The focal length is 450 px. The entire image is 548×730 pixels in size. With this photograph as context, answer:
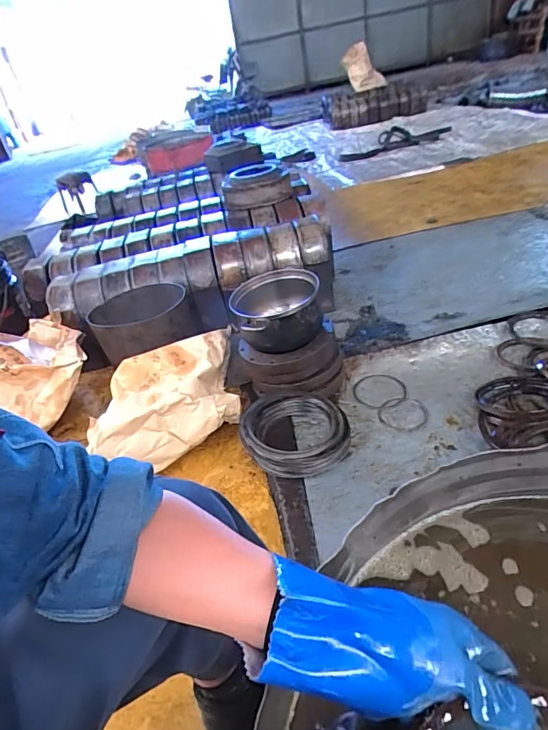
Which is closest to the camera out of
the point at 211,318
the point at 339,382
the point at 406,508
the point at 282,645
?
the point at 282,645

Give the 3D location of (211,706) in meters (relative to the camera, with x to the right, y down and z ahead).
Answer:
(-0.082, 0.445, 0.582)

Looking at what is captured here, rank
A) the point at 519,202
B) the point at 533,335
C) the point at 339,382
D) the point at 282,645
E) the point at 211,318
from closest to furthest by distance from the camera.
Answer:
the point at 282,645 < the point at 339,382 < the point at 533,335 < the point at 211,318 < the point at 519,202

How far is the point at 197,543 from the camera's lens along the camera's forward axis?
319 millimetres

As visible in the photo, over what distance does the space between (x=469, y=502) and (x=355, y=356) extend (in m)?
0.69

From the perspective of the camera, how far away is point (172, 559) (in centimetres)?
31.1

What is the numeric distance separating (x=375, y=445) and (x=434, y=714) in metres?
0.65

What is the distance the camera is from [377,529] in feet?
1.52

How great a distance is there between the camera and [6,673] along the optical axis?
336mm

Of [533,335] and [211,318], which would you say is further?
[211,318]

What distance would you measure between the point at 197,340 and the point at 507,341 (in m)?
0.81

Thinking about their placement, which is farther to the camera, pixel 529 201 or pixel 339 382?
pixel 529 201

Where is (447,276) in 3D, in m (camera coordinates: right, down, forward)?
(0.609, -0.311, 1.568)

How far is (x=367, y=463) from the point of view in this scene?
0.92 meters

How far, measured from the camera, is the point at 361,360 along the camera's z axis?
1168 mm

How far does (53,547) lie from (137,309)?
1080 mm

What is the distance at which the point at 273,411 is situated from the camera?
101.6cm

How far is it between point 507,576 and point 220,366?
835 mm

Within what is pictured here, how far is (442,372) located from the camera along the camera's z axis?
44.71 inches

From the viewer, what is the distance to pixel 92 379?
4.758ft

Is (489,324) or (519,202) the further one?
(519,202)

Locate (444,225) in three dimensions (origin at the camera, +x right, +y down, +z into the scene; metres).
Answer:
(0.789, -0.645, 2.067)

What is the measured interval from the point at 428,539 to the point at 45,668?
375mm
